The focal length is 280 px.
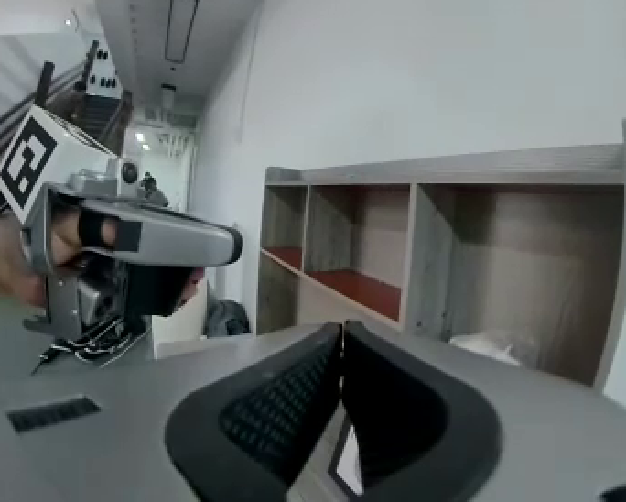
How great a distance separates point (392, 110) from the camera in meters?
0.558

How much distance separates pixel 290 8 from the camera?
1.127 meters

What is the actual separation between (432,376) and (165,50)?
3.150m

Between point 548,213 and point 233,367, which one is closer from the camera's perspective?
point 233,367

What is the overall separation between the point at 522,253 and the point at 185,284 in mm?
426

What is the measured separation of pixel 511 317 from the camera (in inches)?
14.32

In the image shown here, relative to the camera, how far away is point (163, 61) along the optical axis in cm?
288.4

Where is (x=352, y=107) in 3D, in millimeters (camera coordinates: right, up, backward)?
(103, 395, -688)

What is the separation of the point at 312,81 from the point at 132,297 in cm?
95.2

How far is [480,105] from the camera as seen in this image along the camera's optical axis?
1.222 ft

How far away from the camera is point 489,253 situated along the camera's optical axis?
0.389 meters

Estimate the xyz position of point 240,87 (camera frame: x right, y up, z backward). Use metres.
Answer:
(-0.590, 1.221, -1.863)

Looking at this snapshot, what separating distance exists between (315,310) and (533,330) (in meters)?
0.624

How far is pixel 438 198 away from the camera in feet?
1.247

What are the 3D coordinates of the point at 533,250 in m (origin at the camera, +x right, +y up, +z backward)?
(0.313, -0.012, -0.328)

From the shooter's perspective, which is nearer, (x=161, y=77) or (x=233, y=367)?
(x=233, y=367)

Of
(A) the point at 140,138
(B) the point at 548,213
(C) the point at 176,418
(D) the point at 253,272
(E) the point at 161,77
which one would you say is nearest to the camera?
(C) the point at 176,418

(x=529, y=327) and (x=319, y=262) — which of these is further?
(x=319, y=262)

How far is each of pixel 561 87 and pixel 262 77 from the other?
5.135 ft

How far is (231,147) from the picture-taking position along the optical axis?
1945 mm

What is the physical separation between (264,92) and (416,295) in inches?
55.82

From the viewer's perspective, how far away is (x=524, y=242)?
339 millimetres

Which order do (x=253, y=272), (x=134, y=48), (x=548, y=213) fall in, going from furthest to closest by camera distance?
(x=134, y=48), (x=253, y=272), (x=548, y=213)
